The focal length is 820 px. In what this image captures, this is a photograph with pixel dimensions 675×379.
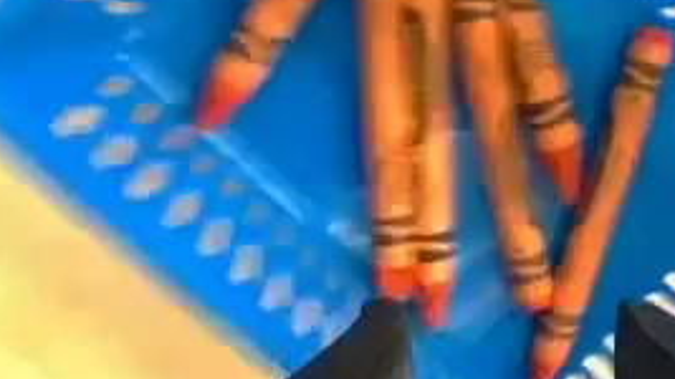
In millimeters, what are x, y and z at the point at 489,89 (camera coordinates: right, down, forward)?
(33, -21, 172)

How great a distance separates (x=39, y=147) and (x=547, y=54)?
106 mm

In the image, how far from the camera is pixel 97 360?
7.38 inches

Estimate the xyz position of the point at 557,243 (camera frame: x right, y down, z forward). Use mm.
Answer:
(53, 13, 191)

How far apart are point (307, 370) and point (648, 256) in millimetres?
137

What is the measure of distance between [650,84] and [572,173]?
0.089 ft

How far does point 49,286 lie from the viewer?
0.182 metres

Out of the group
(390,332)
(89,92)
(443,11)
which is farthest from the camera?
(443,11)

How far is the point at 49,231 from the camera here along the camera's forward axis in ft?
0.589

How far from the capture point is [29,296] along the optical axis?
18.2 cm

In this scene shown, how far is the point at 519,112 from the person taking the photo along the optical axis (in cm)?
17.9

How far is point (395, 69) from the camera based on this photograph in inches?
6.70

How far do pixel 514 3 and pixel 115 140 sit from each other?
8.5cm

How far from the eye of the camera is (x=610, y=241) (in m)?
0.194

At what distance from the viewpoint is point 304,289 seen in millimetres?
159

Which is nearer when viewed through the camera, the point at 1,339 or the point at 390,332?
the point at 390,332

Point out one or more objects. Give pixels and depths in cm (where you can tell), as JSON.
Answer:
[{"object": "red-orange wax crayons", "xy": [398, 94], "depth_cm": 17.1}, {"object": "blue mesh plastic basket", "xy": [79, 18]}]

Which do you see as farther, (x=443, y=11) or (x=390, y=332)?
(x=443, y=11)
